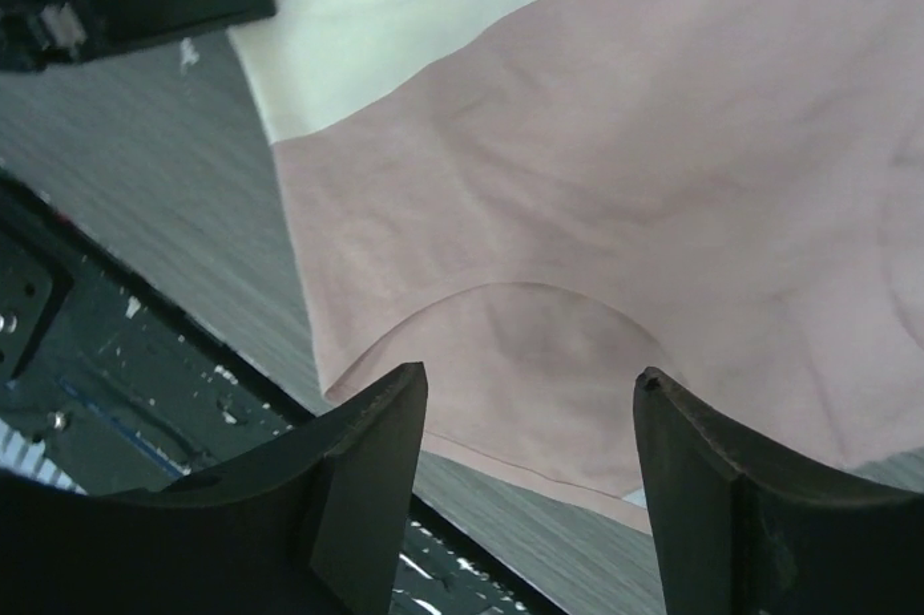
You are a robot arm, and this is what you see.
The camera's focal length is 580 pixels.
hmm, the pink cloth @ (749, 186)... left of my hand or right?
right
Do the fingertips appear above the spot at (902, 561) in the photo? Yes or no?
Yes.
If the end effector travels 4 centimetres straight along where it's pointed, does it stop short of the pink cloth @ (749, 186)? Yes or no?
Yes.
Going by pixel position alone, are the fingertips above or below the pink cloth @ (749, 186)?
Below.
